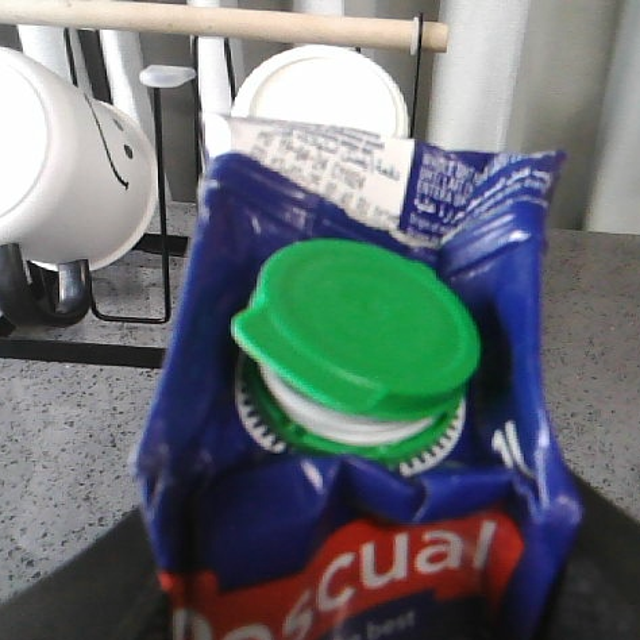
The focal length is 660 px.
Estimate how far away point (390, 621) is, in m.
0.083
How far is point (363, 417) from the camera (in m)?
0.076
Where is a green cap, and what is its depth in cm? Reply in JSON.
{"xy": [355, 323], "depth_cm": 7.9}
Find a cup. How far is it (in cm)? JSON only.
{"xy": [51, 169], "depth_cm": 27.0}
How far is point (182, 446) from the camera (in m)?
0.069
